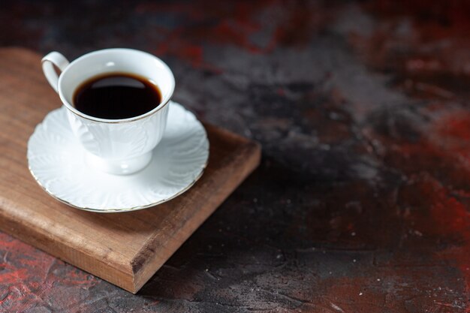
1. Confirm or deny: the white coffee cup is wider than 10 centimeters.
No.
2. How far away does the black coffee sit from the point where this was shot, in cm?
73.6
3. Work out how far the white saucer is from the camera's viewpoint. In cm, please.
73.0
